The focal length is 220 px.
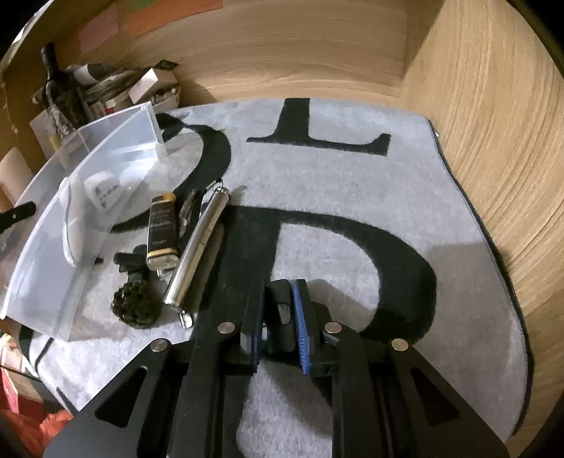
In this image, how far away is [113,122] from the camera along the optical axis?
19.6cm

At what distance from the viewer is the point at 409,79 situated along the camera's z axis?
0.242 metres

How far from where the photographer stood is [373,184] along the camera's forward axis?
181mm

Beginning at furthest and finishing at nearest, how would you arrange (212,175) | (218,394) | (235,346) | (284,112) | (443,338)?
1. (284,112)
2. (212,175)
3. (443,338)
4. (235,346)
5. (218,394)

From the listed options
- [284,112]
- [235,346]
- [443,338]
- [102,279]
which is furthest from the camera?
[284,112]

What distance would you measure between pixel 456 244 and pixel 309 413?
163 millimetres

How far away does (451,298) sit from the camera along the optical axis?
10.9cm

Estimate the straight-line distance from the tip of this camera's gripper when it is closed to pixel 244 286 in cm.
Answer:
2.1

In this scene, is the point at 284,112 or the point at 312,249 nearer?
the point at 312,249

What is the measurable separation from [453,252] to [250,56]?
412 mm

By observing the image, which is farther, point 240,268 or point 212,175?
point 212,175

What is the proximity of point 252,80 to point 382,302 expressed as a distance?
0.404 meters

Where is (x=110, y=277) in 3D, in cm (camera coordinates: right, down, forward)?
(-13.6, 3.6, 13.7)

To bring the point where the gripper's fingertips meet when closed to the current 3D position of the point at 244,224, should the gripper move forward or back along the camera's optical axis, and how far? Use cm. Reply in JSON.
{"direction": "forward", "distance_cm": 3.3}

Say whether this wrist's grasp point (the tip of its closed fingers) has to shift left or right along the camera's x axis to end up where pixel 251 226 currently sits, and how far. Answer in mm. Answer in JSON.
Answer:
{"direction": "left", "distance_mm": 20}

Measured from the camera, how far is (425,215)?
0.155 metres

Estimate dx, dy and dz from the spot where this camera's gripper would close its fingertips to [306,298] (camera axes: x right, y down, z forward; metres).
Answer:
(0.012, -0.007, -0.034)

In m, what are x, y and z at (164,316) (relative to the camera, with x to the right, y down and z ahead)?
(-0.072, 0.053, 0.119)

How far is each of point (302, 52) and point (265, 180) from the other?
0.283 meters

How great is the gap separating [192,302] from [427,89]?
371mm

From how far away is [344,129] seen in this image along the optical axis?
24.4cm

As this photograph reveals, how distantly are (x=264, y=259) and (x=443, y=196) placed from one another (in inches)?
7.19

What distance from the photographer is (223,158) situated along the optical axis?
220 mm

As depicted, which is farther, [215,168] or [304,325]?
[215,168]

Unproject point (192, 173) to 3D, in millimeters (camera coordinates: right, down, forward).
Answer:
(-87, -63, 208)

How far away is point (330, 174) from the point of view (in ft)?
0.629

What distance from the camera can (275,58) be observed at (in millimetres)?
291
